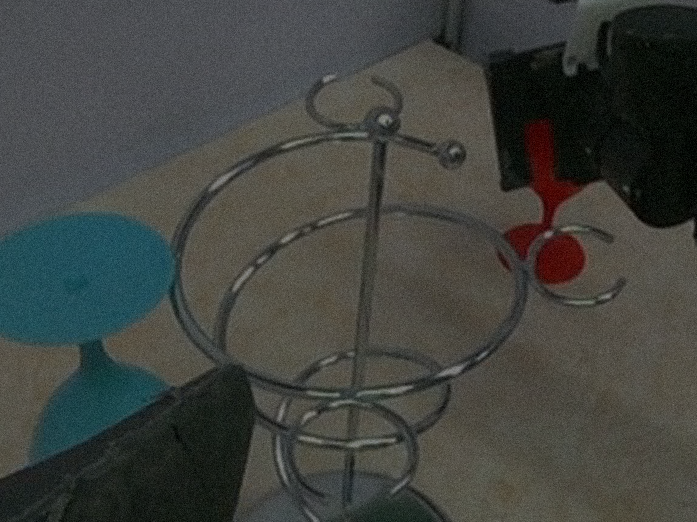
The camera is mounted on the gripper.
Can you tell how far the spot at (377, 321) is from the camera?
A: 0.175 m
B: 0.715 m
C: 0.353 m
B
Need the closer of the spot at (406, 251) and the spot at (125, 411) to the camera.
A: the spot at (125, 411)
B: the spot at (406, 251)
A
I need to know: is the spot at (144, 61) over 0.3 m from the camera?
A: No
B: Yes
B
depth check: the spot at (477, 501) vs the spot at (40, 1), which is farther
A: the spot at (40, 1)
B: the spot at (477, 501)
A
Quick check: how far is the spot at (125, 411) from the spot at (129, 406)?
0.003 m.
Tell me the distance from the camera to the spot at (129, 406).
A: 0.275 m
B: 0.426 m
B
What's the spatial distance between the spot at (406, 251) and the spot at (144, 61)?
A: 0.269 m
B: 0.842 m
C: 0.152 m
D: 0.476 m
A
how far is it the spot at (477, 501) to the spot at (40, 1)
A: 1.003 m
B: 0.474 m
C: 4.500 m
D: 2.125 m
B
